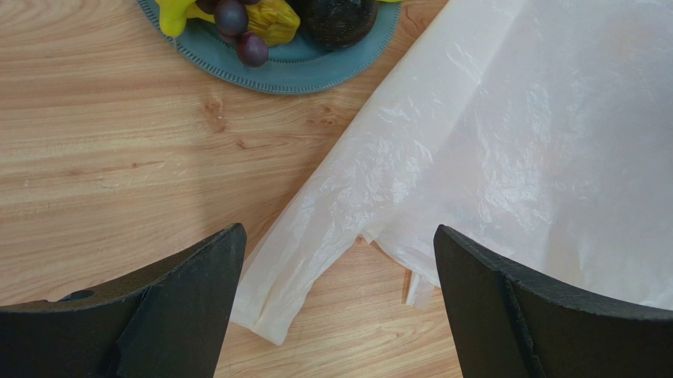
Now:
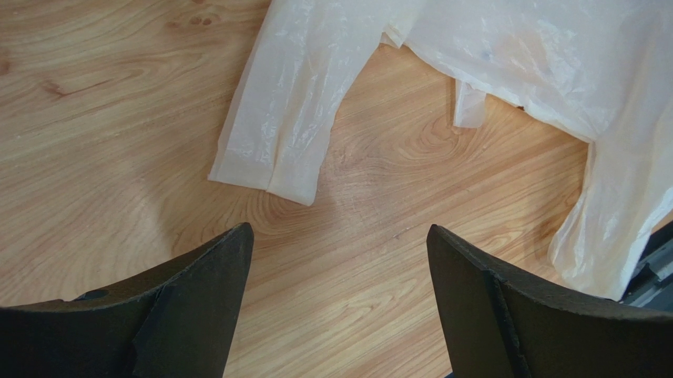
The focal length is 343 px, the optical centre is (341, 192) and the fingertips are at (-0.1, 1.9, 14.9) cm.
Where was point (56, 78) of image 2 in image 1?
[244, 139]
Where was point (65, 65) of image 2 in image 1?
[250, 133]
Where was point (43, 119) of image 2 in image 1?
[230, 159]
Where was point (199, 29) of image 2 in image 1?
[324, 126]
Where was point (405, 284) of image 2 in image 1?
[424, 323]
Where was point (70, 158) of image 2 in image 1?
[236, 183]
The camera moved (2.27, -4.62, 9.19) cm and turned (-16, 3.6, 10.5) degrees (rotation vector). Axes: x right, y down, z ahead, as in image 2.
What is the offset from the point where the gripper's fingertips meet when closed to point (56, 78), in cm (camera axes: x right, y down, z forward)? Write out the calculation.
Match in image 1: (244, 139)
Lens distortion: small
Without the rotation = (244, 139) rotated by (16, -3.6, -10.5) degrees = (193, 55)
Shift in x = 193 − 56 = 137 px
Pixels from centre = 193 − 341 = -148 px
Depth = (focal length × move right − pixels from centre × move ahead) ÷ shift = (343 × 2.27 − (-148) × 9.19) ÷ 137 = (778.61 − (-1360.12)) ÷ 137 = 2138.73 ÷ 137 = 15.6 cm
Right of the camera ≈ -13.2 cm
Down from the camera ≈ -5.3 cm
Offset = (right, down, depth) − fingertips = (-13.2, -5.3, 15.6) − (-0.1, 1.9, 14.9) = (-13.1, -7.2, 0.7) cm
Would the fingertips close on that exact spot? no
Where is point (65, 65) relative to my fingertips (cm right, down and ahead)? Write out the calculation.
Match in image 1: (250, 133)
Lens distortion: small
Without the rotation = (250, 133) rotated by (16, -3.6, -10.5) degrees = (198, 47)
Shift in x = 198 − 65 = 133 px
Pixels from centre = 198 − 341 = -143 px
Depth = (focal length × move right − pixels from centre × move ahead) ÷ shift = (343 × 2.27 − (-143) × 9.19) ÷ 133 = (778.61 − (-1314.17)) ÷ 133 = 2092.78 ÷ 133 = 15.7 cm
Right of the camera ≈ -12.8 cm
Down from the camera ≈ -5.9 cm
Offset = (right, down, depth) − fingertips = (-12.8, -5.9, 15.7) − (-0.1, 1.9, 14.9) = (-12.7, -7.8, 0.8) cm
Would the fingertips close on that exact spot? no
